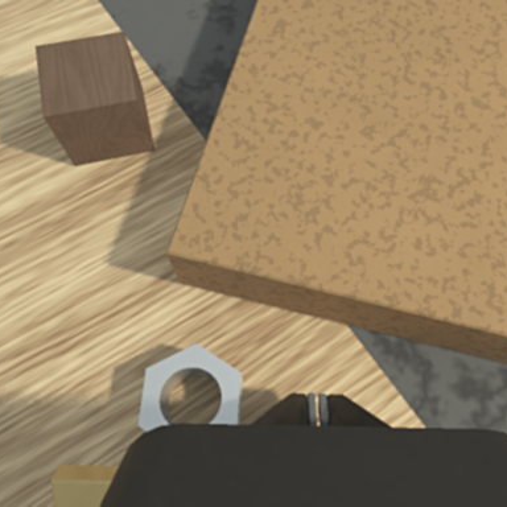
Question: Shift needed to aim at the box at (x=427, y=176), excluding any forward motion?
Answer: Right by 4.1 cm; up by 6.7 cm

Question: Test item: indicate whether the nut is located left or right of the gripper.
Answer: Left

Question: What move in the plane perpendicular to the gripper's axis makes the tool tip face the cube at (x=94, y=98) head-on?
Answer: Left by 8.2 cm; up by 9.4 cm

Question: The surface at (x=407, y=209) is the target. How far do I shift sideways and vertically to align?
Answer: Right by 3.3 cm; up by 5.6 cm

Question: What vertical correction in the tool frame aligns the tool tip with the nut?
Answer: Up by 0.5 cm

Question: The gripper tips — how far from the surface at (x=322, y=370)?
Answer: Roughly 2.8 cm

Question: Quick one: lateral offset from the jaws to the surface at (x=288, y=365)?
Answer: Left by 0.9 cm

Question: Is the gripper going to be short of the box at (x=427, y=176) even after moving 8 cm in the direction it points? Answer yes or no.
Answer: No

